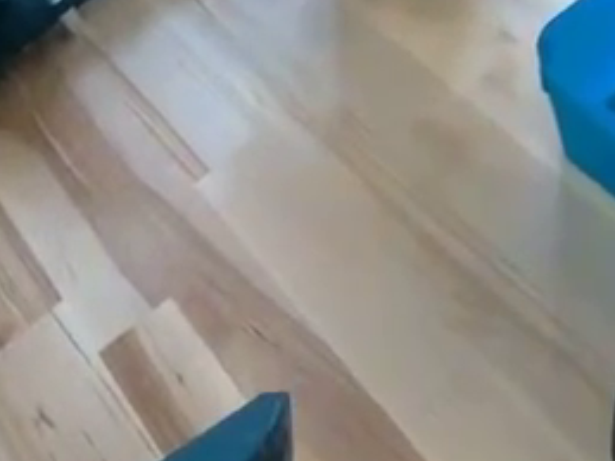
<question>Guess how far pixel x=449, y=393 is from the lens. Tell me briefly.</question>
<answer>Roughly 0.321m from the viewpoint.</answer>
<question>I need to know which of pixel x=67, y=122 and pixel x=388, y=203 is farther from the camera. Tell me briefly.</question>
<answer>The more distant is pixel x=67, y=122.</answer>
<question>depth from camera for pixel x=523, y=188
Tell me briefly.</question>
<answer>Estimated at 0.359m.</answer>
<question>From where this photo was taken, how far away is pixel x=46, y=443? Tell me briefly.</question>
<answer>Somewhere near 0.365m.</answer>
